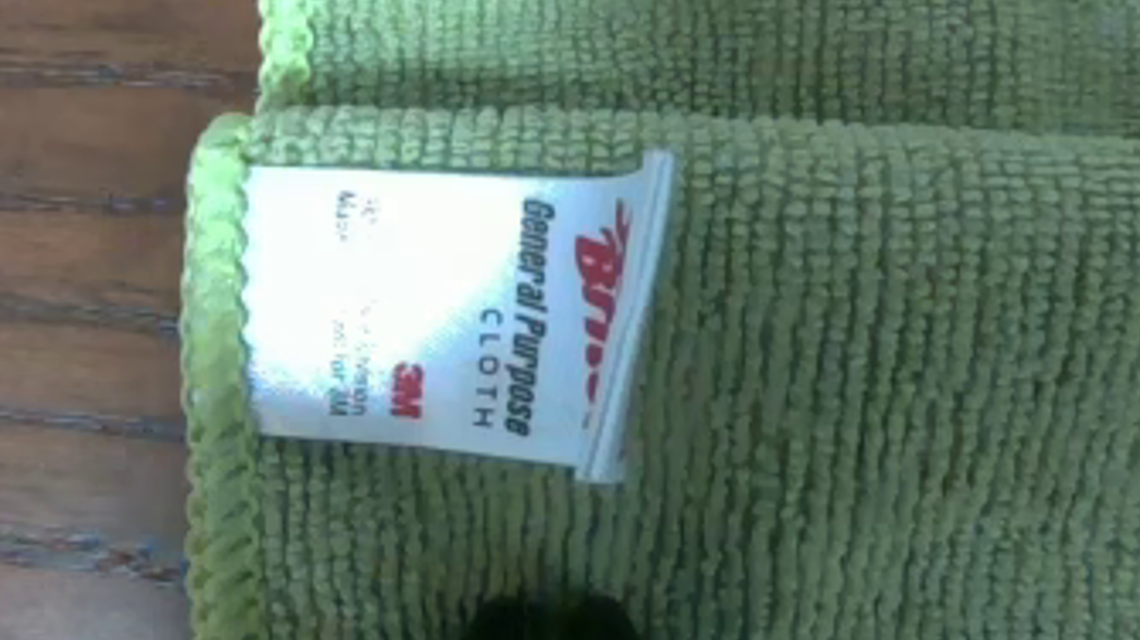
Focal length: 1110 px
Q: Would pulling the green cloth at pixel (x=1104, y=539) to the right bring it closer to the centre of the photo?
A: No
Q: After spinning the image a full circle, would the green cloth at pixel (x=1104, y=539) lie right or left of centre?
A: Right
